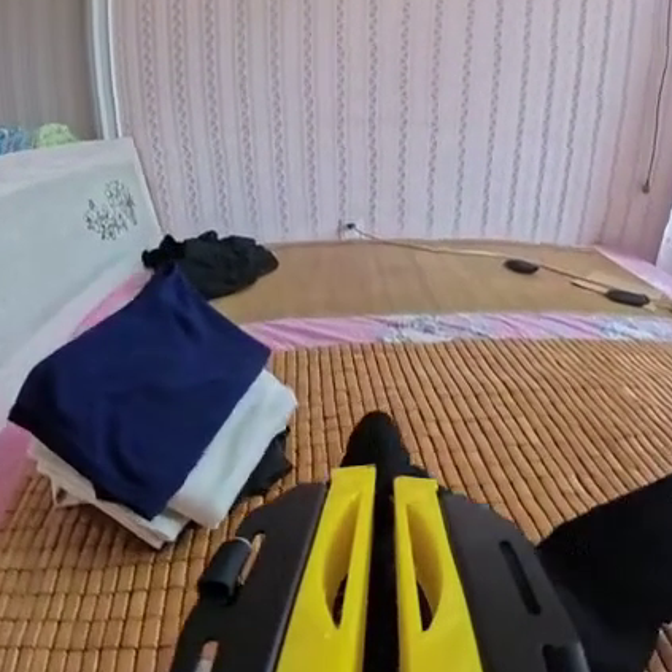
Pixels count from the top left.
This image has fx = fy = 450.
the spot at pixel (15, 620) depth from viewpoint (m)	0.54
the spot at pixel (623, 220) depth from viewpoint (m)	2.68
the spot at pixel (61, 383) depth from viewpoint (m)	0.62
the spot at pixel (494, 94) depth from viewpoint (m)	2.41
